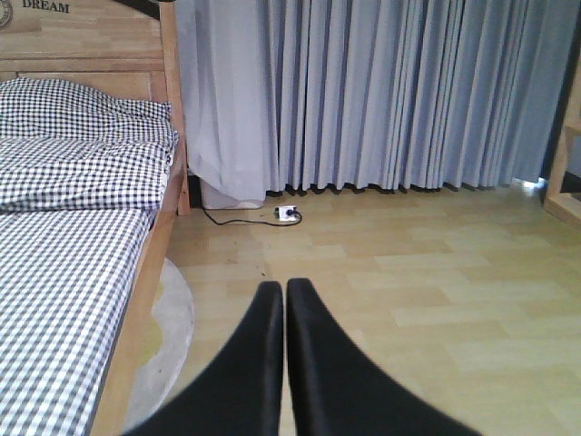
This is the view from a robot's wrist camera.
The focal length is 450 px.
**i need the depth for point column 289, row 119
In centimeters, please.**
Point column 289, row 119 sits about 243.5 centimeters away.

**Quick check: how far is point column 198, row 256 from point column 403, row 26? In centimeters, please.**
Somewhere around 154.9 centimeters.

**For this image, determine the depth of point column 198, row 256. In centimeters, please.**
I'd say 196.4 centimeters.

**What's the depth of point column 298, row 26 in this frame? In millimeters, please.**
About 2277 millimeters from the camera.

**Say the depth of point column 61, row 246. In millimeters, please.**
Maybe 1070 millimeters.

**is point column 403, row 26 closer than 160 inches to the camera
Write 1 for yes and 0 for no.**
1

